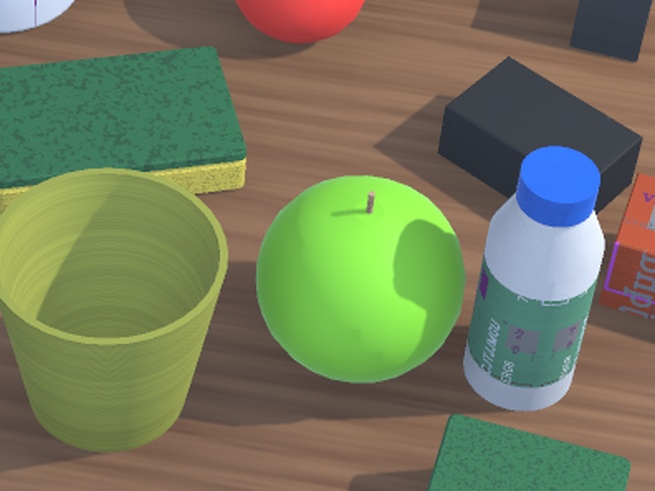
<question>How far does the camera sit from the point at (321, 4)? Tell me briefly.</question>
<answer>Roughly 0.952m from the viewpoint.</answer>
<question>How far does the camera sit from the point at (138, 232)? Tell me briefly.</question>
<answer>Roughly 0.825m from the viewpoint.</answer>
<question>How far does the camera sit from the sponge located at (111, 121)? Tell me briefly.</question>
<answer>Roughly 0.910m from the viewpoint.</answer>
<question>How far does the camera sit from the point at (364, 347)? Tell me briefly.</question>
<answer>Roughly 0.807m from the viewpoint.</answer>
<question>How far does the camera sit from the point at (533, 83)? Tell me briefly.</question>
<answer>Roughly 0.938m from the viewpoint.</answer>
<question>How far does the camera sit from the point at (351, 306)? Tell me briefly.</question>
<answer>Roughly 0.799m from the viewpoint.</answer>
